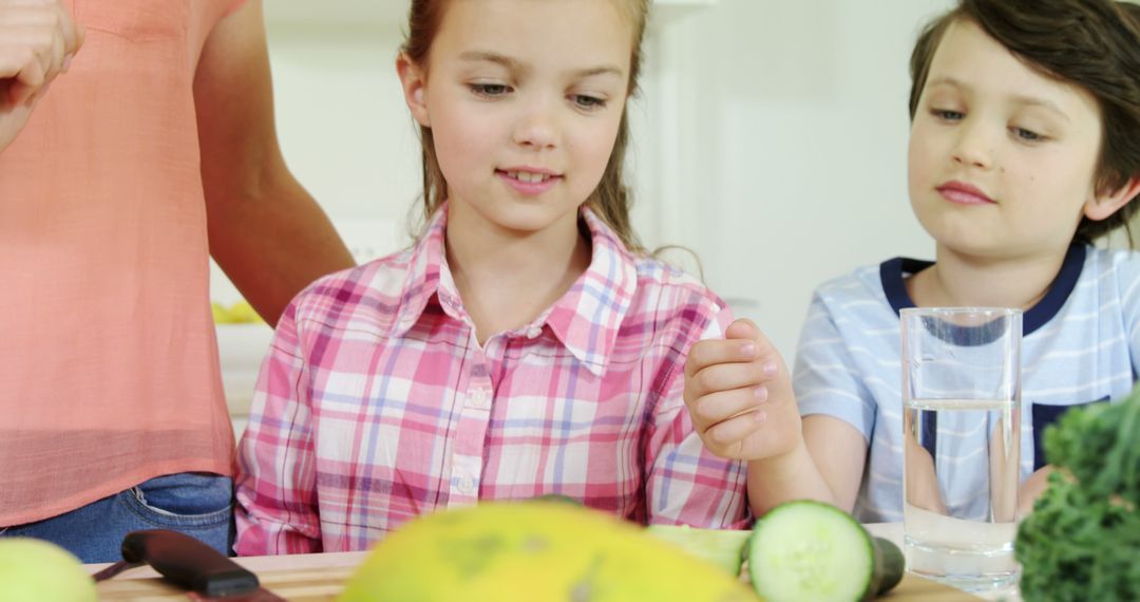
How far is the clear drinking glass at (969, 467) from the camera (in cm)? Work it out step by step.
Opposite edges: (960, 308), (960, 588)
True size ≈ 16.2 cm
Size in the image = 588 − 308 = 280 px
Focal length ≈ 1180 px
Depth = focal length × true size ÷ size in the image = 1180 × 16.2 ÷ 280 = 68.3 cm
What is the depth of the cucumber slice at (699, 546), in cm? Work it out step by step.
Opposite edges: (647, 530), (743, 553)
True size ≈ 5.0 cm
Size in the image = √((743 − 647)² + (553 − 530)²) = 99 px
Depth = focal length × true size ÷ size in the image = 1180 × 5.0 ÷ 99 = 59.6 cm
